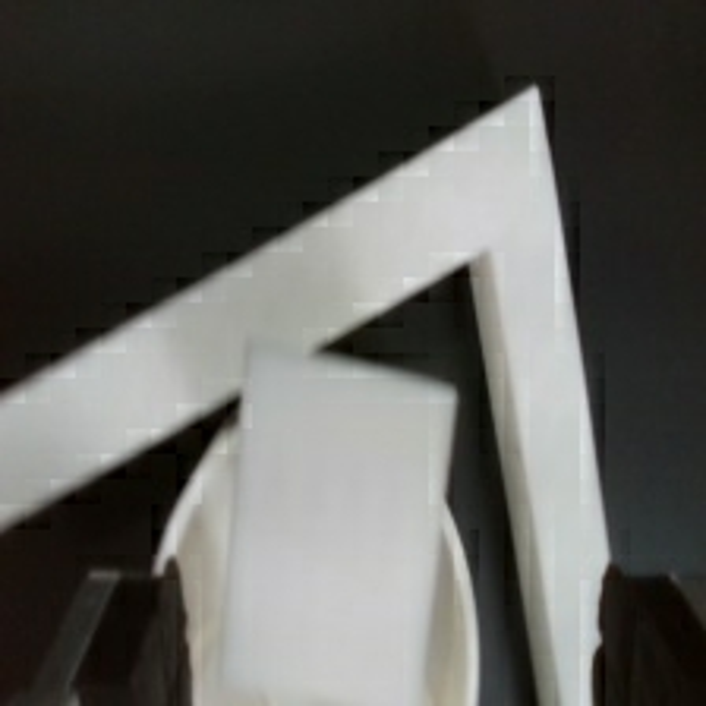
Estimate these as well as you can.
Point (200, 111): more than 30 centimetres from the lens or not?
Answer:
Nope.
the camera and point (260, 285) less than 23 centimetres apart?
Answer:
Yep.
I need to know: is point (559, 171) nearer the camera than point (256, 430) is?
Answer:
Nope.
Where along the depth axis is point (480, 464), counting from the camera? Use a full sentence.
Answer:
Measured from the camera, point (480, 464) is 17.8 centimetres away.
